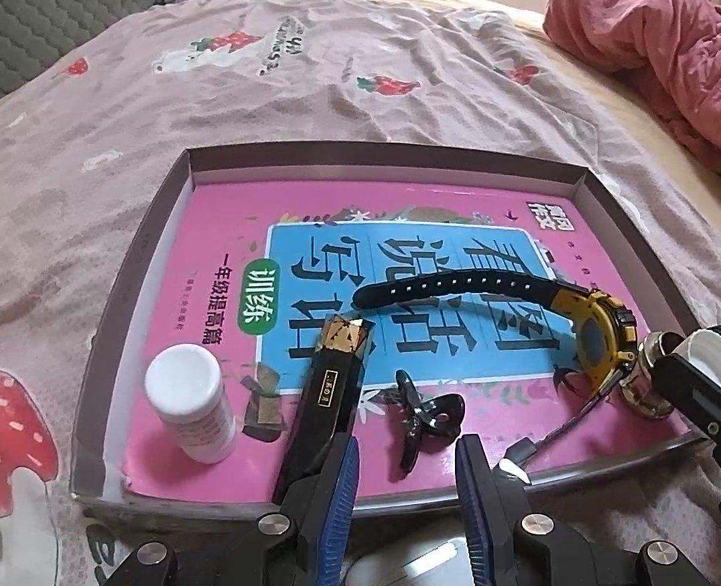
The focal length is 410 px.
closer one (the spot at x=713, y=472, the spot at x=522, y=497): the spot at x=522, y=497
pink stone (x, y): not in the image
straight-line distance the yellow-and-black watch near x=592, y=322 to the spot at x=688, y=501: 4.6 inches
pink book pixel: x=217, y=241
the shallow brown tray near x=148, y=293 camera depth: 7.8 inches
